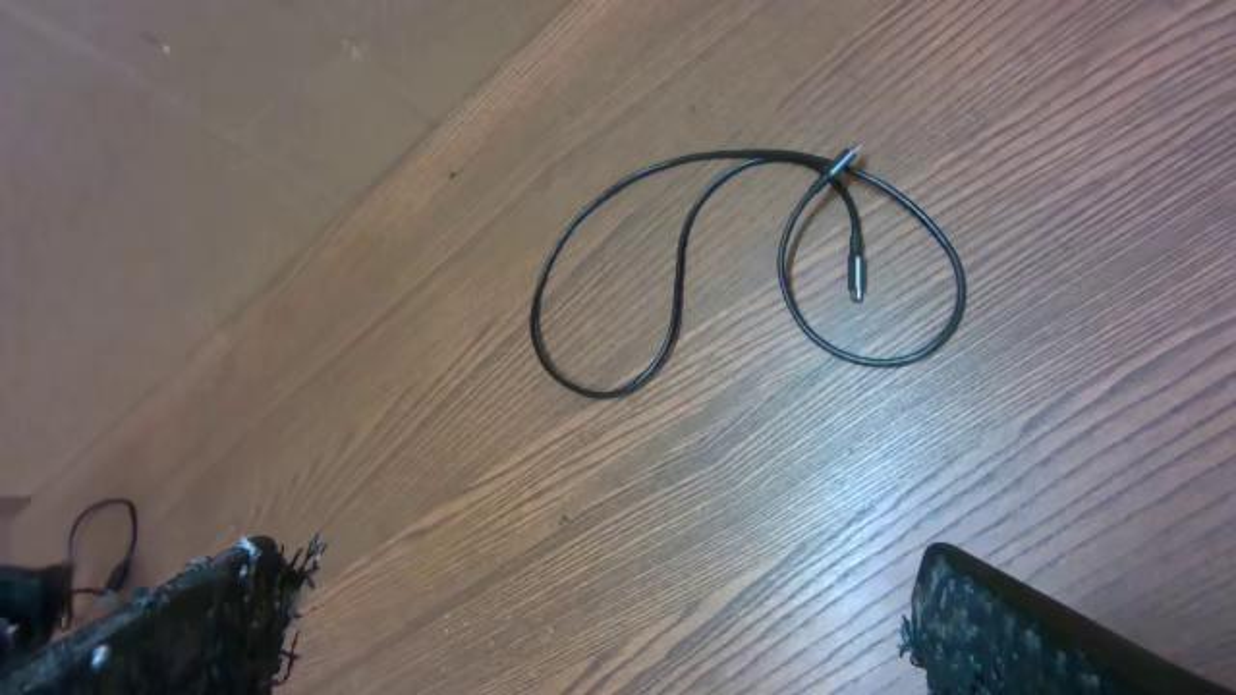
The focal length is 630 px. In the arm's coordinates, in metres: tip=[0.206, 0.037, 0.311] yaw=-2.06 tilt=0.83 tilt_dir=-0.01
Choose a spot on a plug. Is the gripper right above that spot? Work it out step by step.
Plug: at (852, 271)
Going straight down, the gripper lands at: (859, 539)
Gap right in the image ≈ 0.012 m
Gap up in the image ≈ 0.171 m
Image right, in the arm's axes = (cos(yaw), sin(yaw)) = (cos(-2.06), sin(-2.06)) = (-0.470, -0.883)
Image up, in the arm's axes = (-sin(yaw), cos(yaw)) = (0.883, -0.470)
Move = gap right × image right + gap up × image up = 0.012 × (-0.470, -0.883) + 0.171 × (0.883, -0.470) = (0.145, -0.091) m
New position = tip + move = (0.206, 0.037) + (0.145, -0.091) = (0.351, -0.054) m
Length of the move = √(0.145² + (-0.091)²) = 0.171 m
Lined up (within 0.02 m)? 0.171 ≥ 0.02, so no
